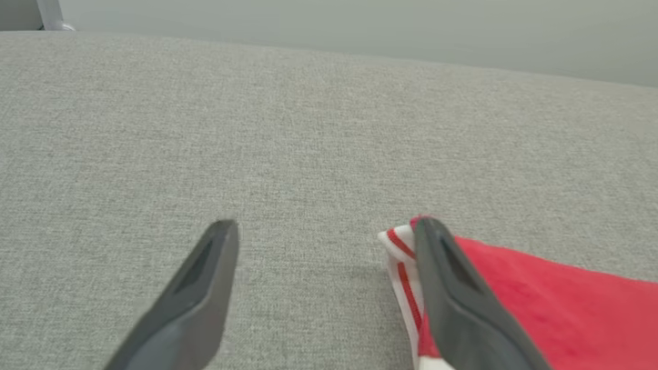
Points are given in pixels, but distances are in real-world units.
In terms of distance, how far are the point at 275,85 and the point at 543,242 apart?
0.670 ft

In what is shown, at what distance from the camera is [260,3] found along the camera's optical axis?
599 millimetres

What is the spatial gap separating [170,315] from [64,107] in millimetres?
257

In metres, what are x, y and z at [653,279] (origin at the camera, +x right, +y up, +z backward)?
(0.170, -0.049, -0.234)

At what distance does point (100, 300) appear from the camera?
182mm

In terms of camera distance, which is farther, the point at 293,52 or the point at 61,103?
the point at 293,52

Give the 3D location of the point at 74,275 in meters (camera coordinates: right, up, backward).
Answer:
(-0.113, -0.040, -0.189)

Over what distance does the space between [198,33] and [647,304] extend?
0.594 meters

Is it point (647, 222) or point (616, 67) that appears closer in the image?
point (647, 222)

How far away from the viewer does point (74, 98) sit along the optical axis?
28.4 centimetres

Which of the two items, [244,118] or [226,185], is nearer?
[226,185]

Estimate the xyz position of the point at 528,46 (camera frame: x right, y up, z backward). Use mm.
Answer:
(287, 200, -660)

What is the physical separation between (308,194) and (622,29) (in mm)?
628

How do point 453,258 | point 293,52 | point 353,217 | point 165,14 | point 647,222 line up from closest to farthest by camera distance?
point 453,258, point 353,217, point 647,222, point 293,52, point 165,14

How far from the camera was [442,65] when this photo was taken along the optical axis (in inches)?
16.30

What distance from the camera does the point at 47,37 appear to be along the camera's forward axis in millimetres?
359

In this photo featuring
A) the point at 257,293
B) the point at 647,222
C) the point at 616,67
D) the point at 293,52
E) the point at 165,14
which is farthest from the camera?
the point at 616,67

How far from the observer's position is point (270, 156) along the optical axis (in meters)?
0.263

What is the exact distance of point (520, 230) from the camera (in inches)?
9.67

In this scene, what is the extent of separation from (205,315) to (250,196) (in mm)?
160

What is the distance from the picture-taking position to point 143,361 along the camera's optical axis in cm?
6.5

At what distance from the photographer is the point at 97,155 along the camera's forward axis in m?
0.246

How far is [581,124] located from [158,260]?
12.49 inches
